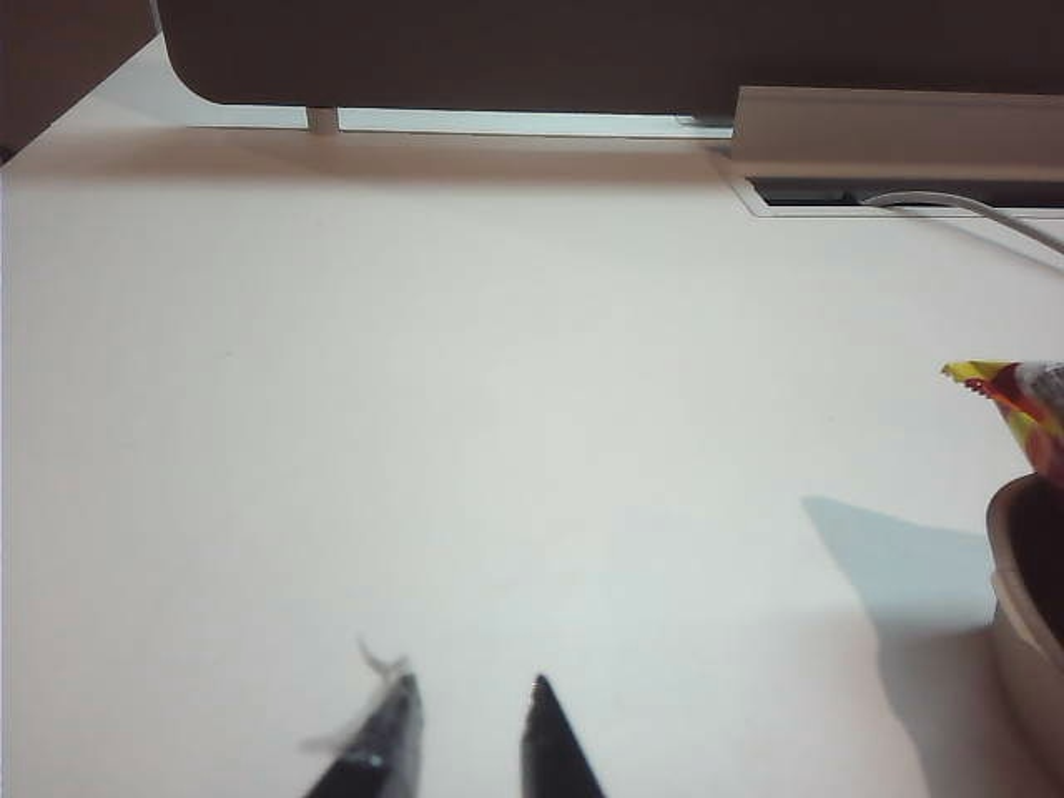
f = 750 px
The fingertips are 12cm off the table.
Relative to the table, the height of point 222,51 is 6cm.
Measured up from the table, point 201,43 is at 6cm.
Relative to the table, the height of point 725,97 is 4cm.
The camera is 20cm above the table.
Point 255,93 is 3cm above the table.
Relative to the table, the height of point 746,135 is 2cm.
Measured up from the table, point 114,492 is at 0cm.
